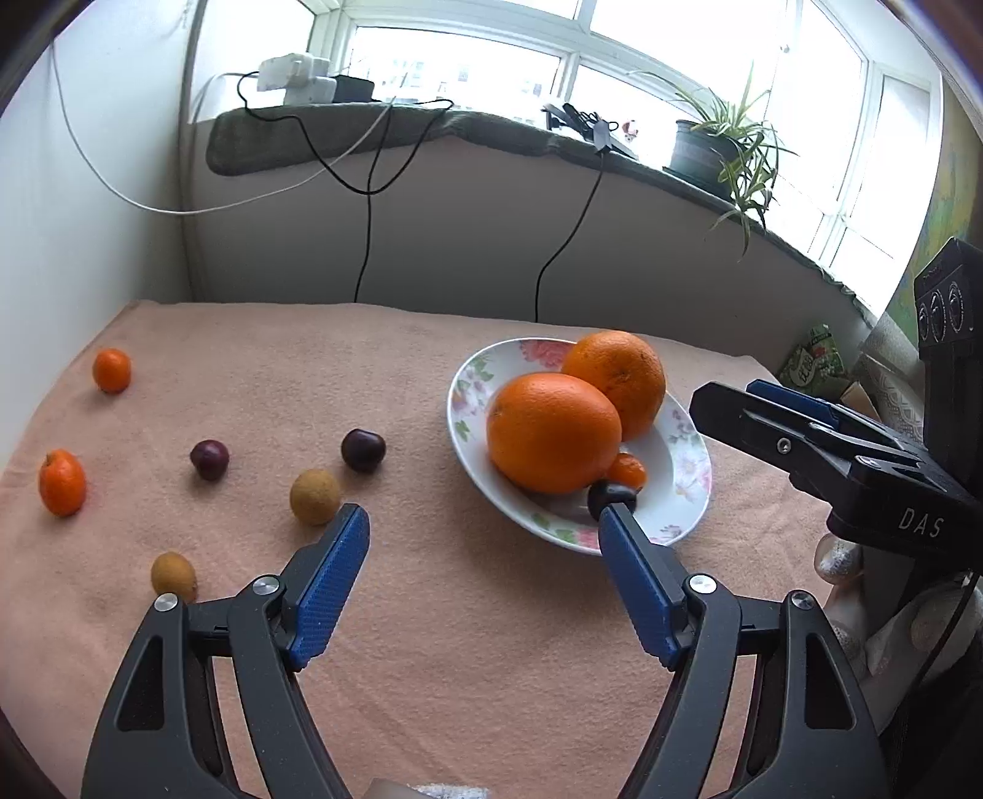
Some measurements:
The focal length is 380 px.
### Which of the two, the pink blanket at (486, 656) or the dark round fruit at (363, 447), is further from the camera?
the dark round fruit

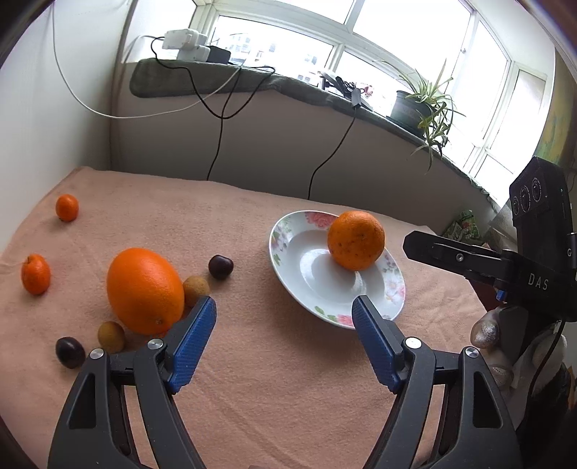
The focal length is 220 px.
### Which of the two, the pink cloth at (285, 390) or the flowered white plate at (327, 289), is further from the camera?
the flowered white plate

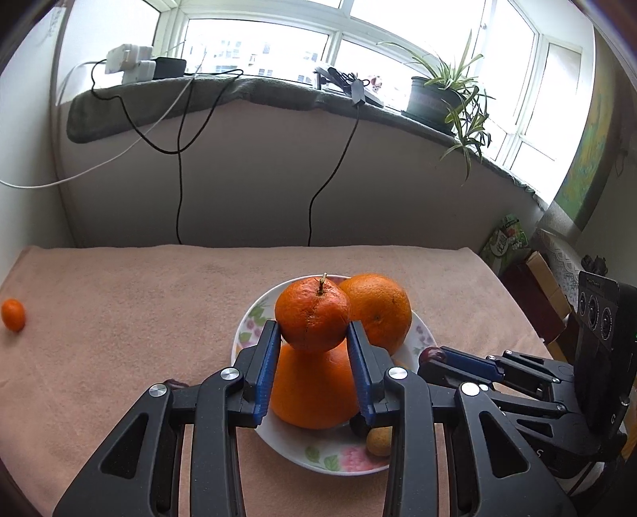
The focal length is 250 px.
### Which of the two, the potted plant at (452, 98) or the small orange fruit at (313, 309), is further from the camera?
the potted plant

